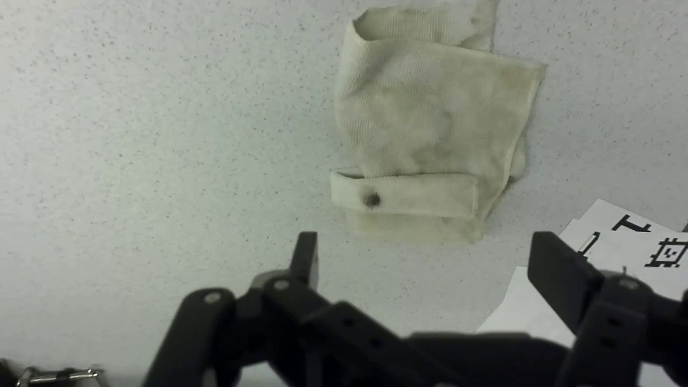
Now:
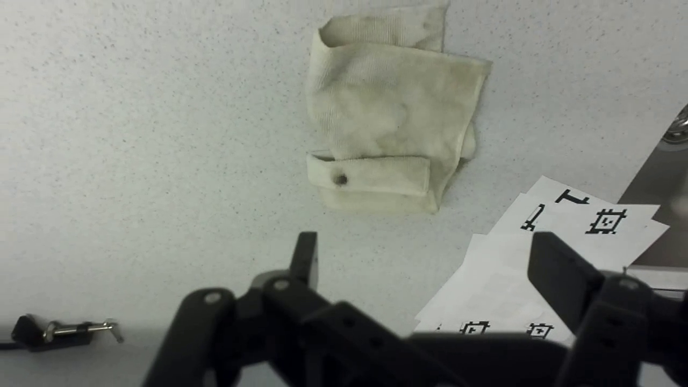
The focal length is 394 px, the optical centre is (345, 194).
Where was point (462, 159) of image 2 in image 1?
[511, 178]
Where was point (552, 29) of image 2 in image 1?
[619, 26]
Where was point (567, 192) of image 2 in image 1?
[626, 218]
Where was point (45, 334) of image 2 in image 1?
[19, 382]
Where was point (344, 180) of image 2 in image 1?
[376, 201]
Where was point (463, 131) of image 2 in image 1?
[512, 145]
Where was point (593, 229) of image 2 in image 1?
[654, 261]
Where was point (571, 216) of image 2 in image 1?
[629, 246]
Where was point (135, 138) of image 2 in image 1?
[133, 152]
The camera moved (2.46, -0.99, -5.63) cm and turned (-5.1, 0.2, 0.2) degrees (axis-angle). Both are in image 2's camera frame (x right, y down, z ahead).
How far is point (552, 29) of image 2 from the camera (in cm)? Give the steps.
In image 1: (619, 26)
Lens distortion: small
Without the rotation = (619, 26) rotated by (5.1, -0.2, -0.2) degrees = (628, -18)
Parallax in x = 628 - 552 = 76 px
Pixels from centre = 628 - 345 = 283 px
Depth = (focal length * move right - pixels from centre * move ahead) / parallax = (394 * 2.46 - 283 * (-5.63)) / 76 = (969.24 - (-1593.29)) / 76 = 2562.53 / 76 = 33.7 cm
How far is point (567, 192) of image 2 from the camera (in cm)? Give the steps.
In image 1: (626, 218)
Lens distortion: small
Without the rotation = (626, 218) rotated by (5.1, -0.2, -0.2) degrees = (624, 182)
Parallax in x = 624 - 567 = 57 px
Pixels from centre = 624 - 345 = 279 px
Depth = (focal length * move right - pixels from centre * move ahead) / parallax = (394 * 2.46 - 279 * (-5.63)) / 57 = (969.24 - (-1570.77)) / 57 = 2540.01 / 57 = 44.6 cm
